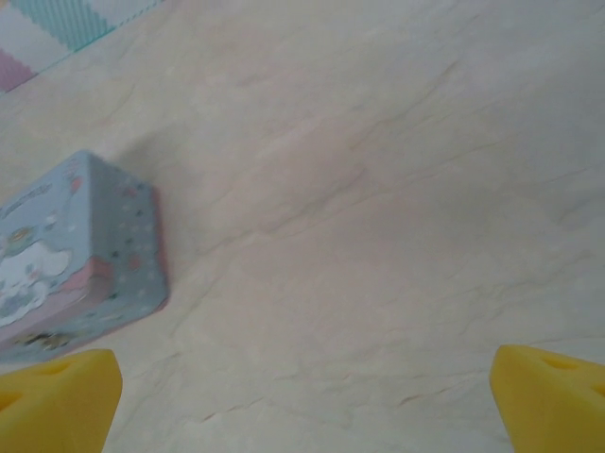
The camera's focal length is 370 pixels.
> Let me know the depth of the spot at pixel x=332, y=373.
0.231 m.
> How far is the spot at pixel x=333, y=346 from where the picture was taken?
0.236 m.
> Can you tell how far the spot at pixel x=150, y=93 is from the camera?
0.411 m.
> Could you tell me how far apart the spot at pixel x=268, y=30 and the spot at pixel x=524, y=49 really are?
0.222 m.
